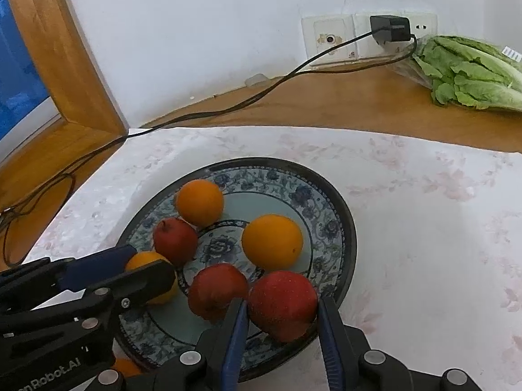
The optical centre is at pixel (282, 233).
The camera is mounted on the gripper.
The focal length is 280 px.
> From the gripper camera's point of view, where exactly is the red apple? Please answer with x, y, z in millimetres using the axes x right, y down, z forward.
(-1, 28, 107)
